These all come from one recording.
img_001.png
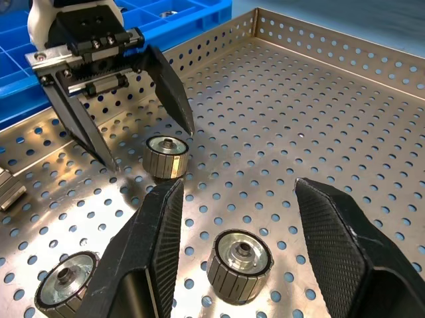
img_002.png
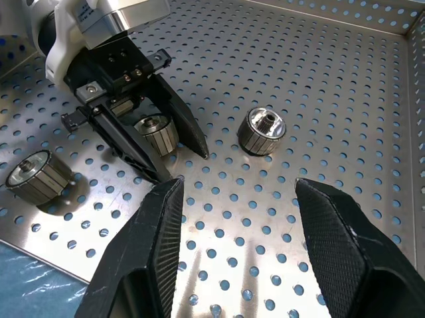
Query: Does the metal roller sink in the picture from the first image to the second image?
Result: No
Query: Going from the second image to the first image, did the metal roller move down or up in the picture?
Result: Down
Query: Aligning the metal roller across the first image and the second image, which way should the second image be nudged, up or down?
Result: Down
